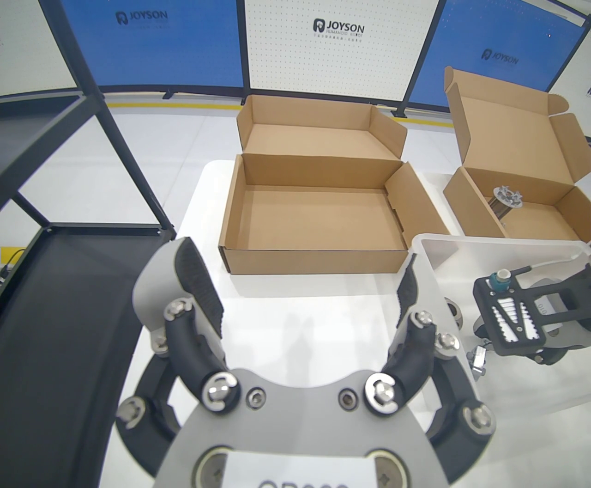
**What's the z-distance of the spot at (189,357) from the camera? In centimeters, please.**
Estimated at 7.3 cm.

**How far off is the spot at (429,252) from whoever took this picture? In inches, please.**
The spot at (429,252) sits about 11.5 in away.

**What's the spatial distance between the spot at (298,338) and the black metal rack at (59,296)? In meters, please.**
approx 0.551 m

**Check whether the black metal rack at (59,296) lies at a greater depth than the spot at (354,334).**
yep

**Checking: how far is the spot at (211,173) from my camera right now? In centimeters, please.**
Around 45.9 cm.

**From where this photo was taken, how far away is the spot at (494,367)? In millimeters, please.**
About 276 mm from the camera.

